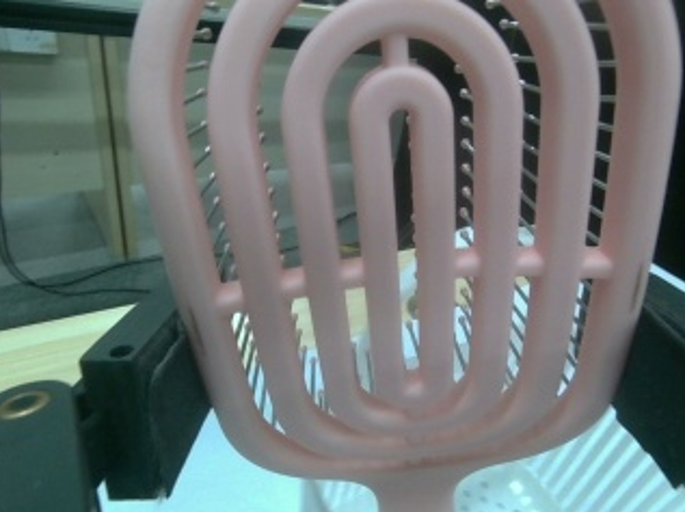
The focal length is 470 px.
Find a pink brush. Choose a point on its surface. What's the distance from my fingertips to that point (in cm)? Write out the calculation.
Where the fingertips would meet: pixel (399, 290), depth ≈ 11.4 cm
Pink brush: pixel (398, 437), depth ≈ 8.1 cm
Ahead = object depth - fingertip depth = 8.1 - 11.4 = -3.3 cm
Right of the fingertips ≈ -0.3 cm
Down from the fingertips ≈ 2.3 cm
Total distance = √(ahead² + right² + down²) = √((-3.3)² + (-0.3)² + 2.3²) = 4.0 cm
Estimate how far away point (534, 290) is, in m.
0.07
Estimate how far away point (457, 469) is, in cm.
8.8
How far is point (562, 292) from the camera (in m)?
0.07
